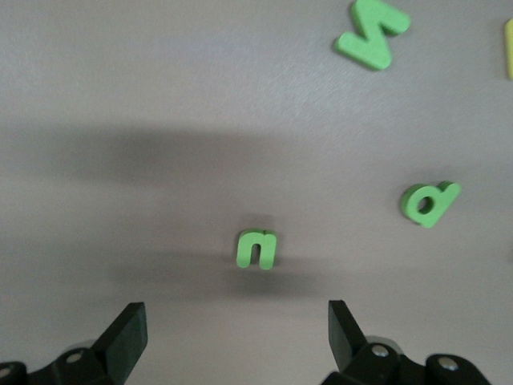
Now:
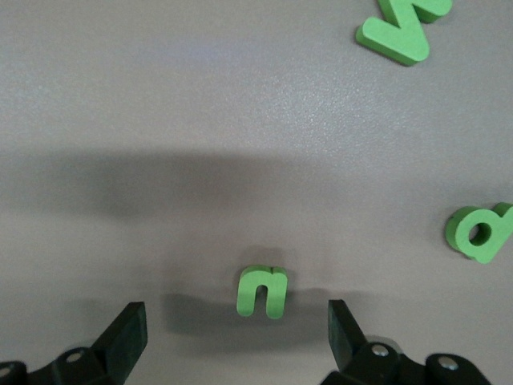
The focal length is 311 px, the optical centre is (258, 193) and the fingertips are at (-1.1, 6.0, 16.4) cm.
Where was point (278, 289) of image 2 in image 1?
[269, 247]
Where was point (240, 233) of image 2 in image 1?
[239, 203]
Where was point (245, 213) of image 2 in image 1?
[243, 187]
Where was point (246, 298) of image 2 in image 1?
[244, 253]
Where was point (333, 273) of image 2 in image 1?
[313, 236]
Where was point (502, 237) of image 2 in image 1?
[442, 208]
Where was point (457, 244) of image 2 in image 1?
[408, 213]
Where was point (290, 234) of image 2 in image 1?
[279, 204]
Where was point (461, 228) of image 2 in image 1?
[412, 200]
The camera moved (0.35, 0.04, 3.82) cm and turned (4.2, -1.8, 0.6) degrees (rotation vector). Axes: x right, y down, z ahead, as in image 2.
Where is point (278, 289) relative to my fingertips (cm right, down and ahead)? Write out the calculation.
Same point in image 1: (269, 247)
Lens distortion: small, but the parallax is too slight for a reliable depth
Depth ≈ 14.7 cm
Right of the camera = (x - centre x) × depth / focal length = (278 - 258) × 14.7 / 311 = 0.9 cm
Down from the camera = (y - centre y) × depth / focal length = (289 - 193) × 14.7 / 311 = 4.5 cm
From the fingertips = (right, down, depth) - fingertips = (0.9, 4.5, 14.7) - (-1.1, 6.0, 16.4) = (2.0, -1.5, -1.7) cm
Between the fingers? maybe
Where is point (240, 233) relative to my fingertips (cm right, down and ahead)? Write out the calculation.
Same point in image 1: (239, 203)
Lens distortion: small
With the camera's turn undone = (239, 203) rotated by (-4.2, 1.8, -0.6) degrees = (249, 226)
Shift in x = 249 - 240 = 9 px, too small to triangulate
Depth ≈ 15.1 cm
Right of the camera = (x - centre x) × depth / focal length = (240 - 258) × 15.1 / 311 = -0.9 cm
Down from the camera = (y - centre y) × depth / focal length = (233 - 193) × 15.1 / 311 = 1.9 cm
From the fingertips = (right, down, depth) - fingertips = (-0.9, 1.9, 15.1) - (-1.1, 6.0, 16.4) = (0.2, -4.1, -1.3) cm
Between the fingers? no
